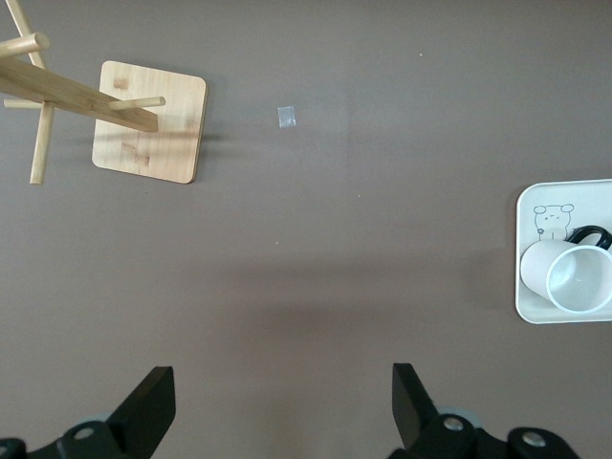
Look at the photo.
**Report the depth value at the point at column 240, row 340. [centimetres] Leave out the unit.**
60.2

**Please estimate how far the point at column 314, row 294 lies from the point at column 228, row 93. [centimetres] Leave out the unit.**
33.4

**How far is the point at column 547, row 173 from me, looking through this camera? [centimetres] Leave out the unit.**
55.1

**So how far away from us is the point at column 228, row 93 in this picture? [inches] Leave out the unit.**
21.8

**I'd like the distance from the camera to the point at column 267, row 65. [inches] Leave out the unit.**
21.5

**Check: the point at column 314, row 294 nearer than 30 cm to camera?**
no

